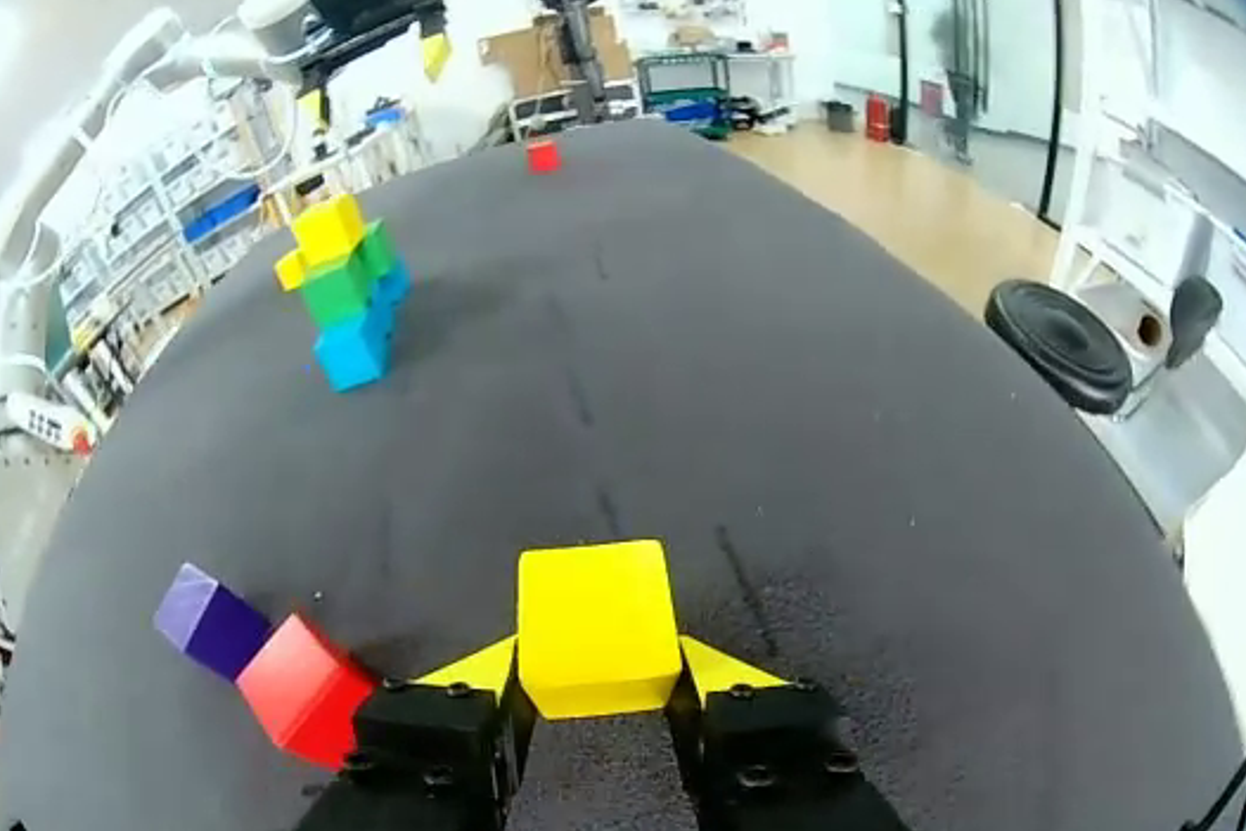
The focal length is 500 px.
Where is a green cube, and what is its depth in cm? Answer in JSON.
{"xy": [337, 290], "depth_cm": 22.0}
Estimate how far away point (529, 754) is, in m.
0.113
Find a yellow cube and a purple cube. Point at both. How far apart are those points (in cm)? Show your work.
Yellow cube: at (595, 654), depth ≈ 9.3 cm
Purple cube: at (212, 626), depth ≈ 11.9 cm
Offset in the image plane ≈ 13.2 cm
Depth offset = 11.9 − 9.3 = 2.6 cm
Total distance = √(offset in the image plane² + depth offset²) = √(13.2² + 2.6²) = 13.5 cm
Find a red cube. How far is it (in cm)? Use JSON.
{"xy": [302, 685], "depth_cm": 9.9}
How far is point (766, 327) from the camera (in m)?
0.218
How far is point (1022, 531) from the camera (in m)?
0.128
